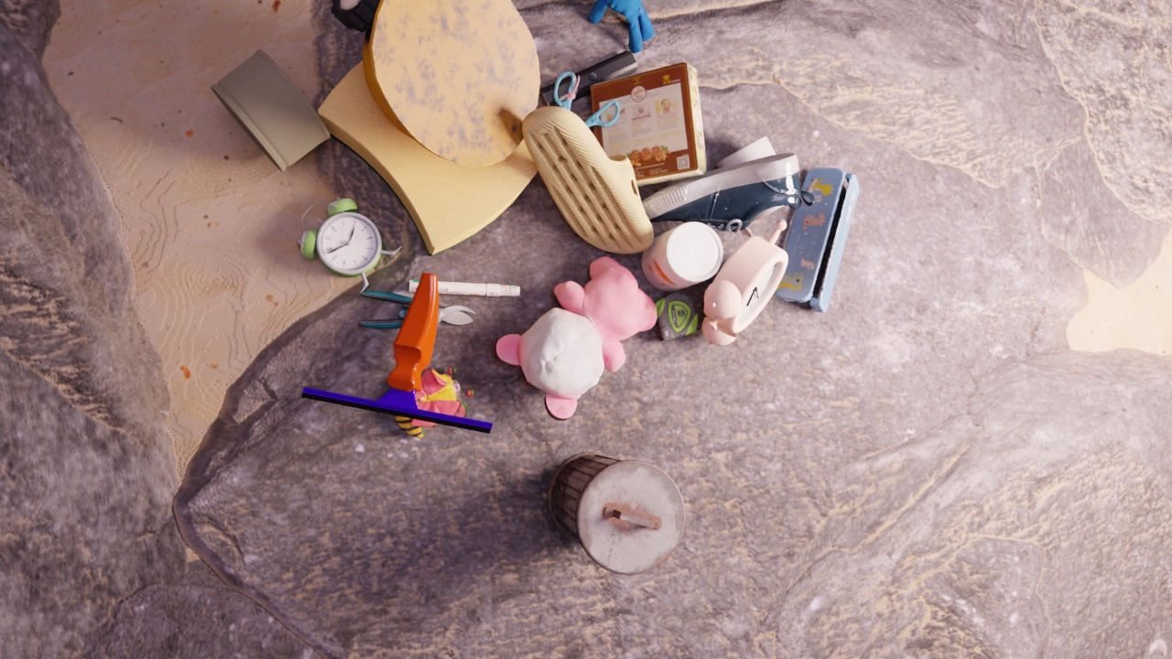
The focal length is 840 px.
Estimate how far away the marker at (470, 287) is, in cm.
111.7
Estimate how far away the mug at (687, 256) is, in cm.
114.4
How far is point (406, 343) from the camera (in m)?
1.03
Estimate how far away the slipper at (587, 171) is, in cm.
108.9
